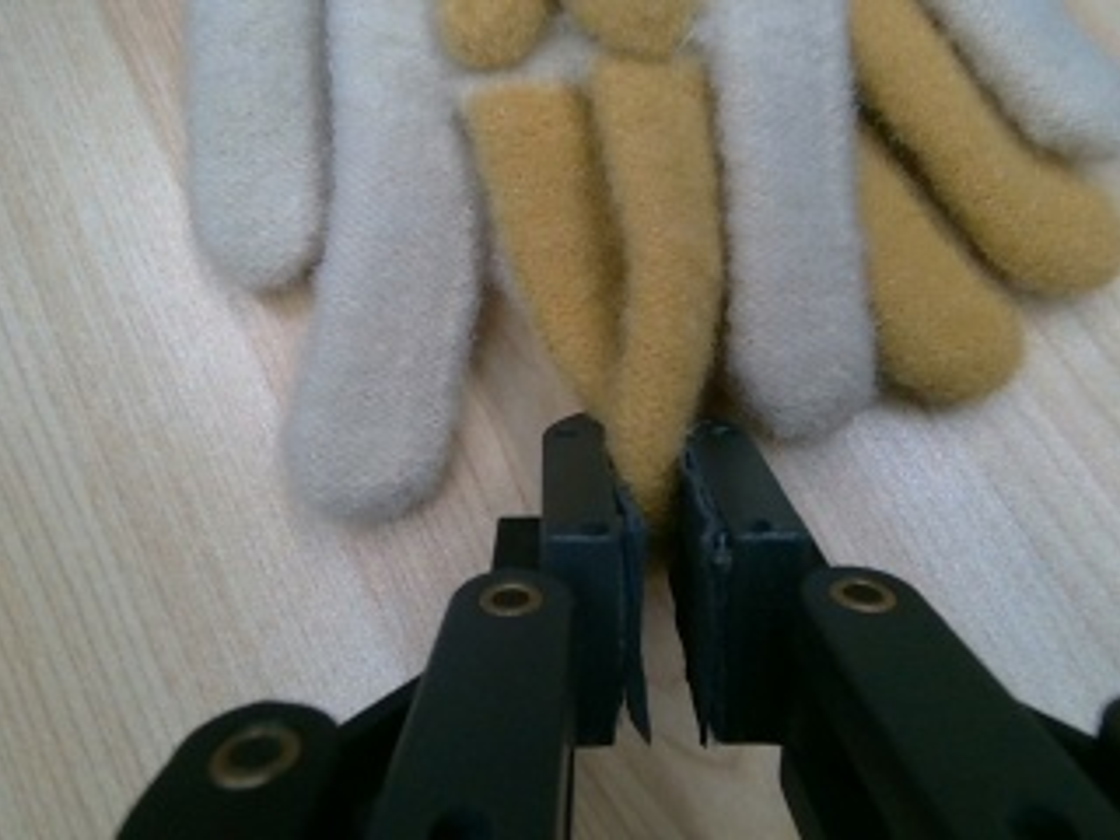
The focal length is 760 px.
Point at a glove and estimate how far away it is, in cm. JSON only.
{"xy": [617, 281], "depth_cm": 9.4}
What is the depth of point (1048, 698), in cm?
10.8
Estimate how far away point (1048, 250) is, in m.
0.111
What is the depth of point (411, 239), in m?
0.111
